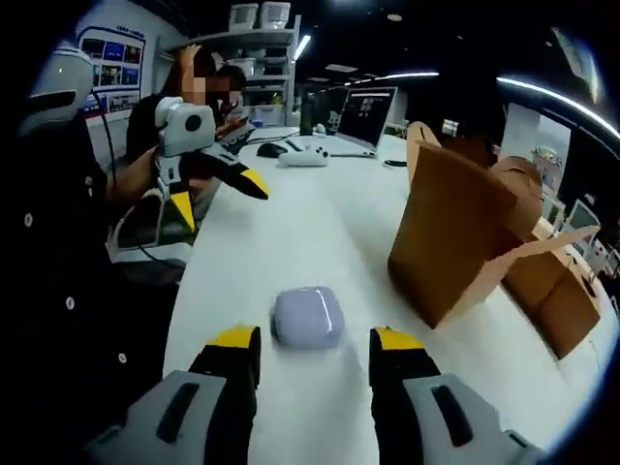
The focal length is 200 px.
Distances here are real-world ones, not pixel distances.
- straight-line distance pixel x=337, y=322 to pixel x=226, y=147: 1379 millimeters
- distance between pixel x=442, y=177 and pixel x=355, y=327: 132 millimeters
- camera range to pixel x=226, y=147: 1195 millimeters
- distance pixel x=380, y=203 to pixel x=383, y=208: 16 millimeters
- farther object (pixel x=442, y=177 | pixel x=380, y=203): Pixel x=380, y=203
- more distant: pixel x=383, y=208 or pixel x=337, y=322: Pixel x=383, y=208
- more distant of pixel x=274, y=124 / pixel x=355, y=327: Pixel x=274, y=124
